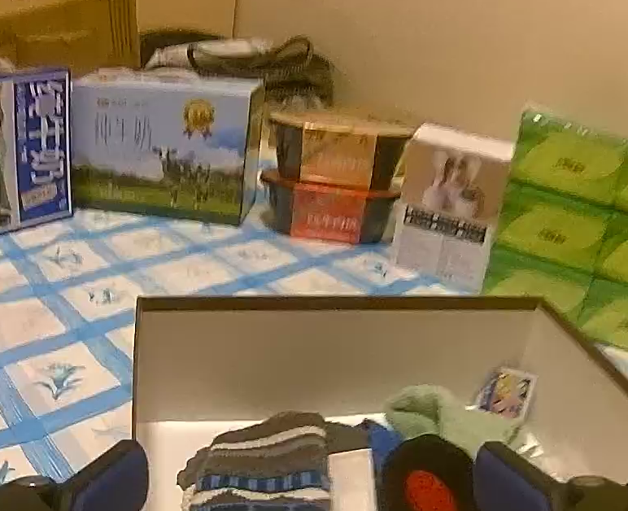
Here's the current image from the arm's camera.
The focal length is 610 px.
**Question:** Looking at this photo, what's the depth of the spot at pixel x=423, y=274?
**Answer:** about 80.1 cm

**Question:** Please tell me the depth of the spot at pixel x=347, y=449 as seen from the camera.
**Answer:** about 40.1 cm

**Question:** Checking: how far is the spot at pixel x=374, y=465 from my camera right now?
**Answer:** about 38.9 cm

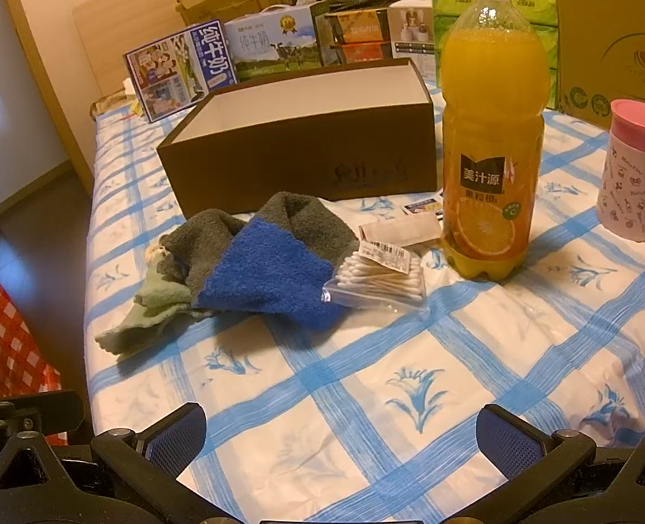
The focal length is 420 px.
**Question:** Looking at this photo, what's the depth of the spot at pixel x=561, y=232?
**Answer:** about 40.0 cm

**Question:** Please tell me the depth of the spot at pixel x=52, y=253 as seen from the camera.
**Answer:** about 184.2 cm

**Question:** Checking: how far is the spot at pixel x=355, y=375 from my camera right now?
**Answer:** about 31.8 cm

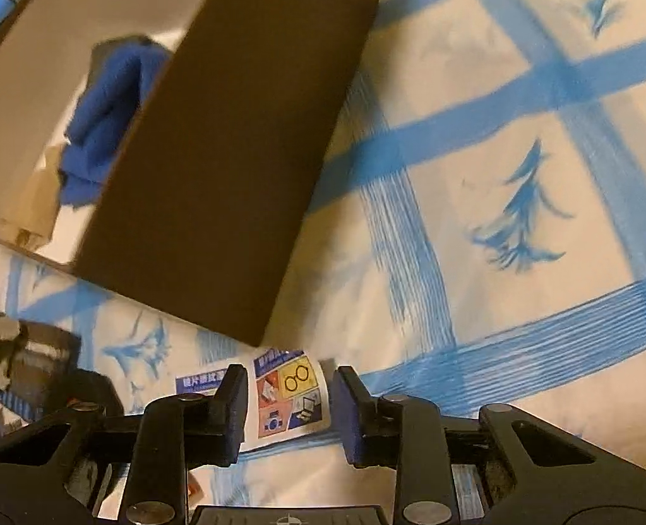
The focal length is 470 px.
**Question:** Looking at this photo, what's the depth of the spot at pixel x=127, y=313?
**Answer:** about 27.3 cm

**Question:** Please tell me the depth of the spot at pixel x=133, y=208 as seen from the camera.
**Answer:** about 14.8 cm

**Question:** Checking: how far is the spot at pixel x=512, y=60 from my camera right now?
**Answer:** about 22.4 cm

